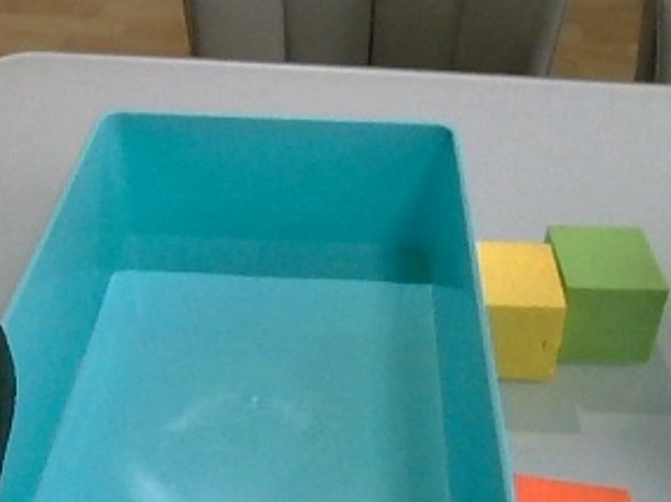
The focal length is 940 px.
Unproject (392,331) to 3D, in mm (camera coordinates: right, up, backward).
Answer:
(36, -51, -609)

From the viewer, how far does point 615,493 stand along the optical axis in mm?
443

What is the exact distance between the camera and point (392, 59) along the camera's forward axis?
1.03 meters

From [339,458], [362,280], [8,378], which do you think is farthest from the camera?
[362,280]

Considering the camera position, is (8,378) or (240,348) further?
(240,348)

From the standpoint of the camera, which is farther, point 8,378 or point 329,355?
point 329,355

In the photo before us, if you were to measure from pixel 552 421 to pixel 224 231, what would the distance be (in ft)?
0.85

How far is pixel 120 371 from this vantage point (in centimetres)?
57.5

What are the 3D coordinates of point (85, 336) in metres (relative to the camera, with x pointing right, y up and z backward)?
(-0.155, -0.052, -0.581)

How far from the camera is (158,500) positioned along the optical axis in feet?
1.65

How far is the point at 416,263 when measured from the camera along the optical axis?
25.95 inches

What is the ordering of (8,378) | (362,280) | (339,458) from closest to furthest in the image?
(8,378) < (339,458) < (362,280)

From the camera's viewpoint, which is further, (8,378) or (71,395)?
(71,395)

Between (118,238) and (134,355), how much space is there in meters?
0.10

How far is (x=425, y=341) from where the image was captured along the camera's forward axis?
60.1 cm

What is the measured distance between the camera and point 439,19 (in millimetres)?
998

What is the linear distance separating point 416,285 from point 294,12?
468mm

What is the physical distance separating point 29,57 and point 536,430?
65.0 cm

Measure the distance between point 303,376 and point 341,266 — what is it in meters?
0.11

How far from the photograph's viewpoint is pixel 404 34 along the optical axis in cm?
101.1

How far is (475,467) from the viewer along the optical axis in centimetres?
44.9

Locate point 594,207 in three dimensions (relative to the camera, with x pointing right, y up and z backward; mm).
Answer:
(201, 35, -737)

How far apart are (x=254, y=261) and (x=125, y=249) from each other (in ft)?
0.30
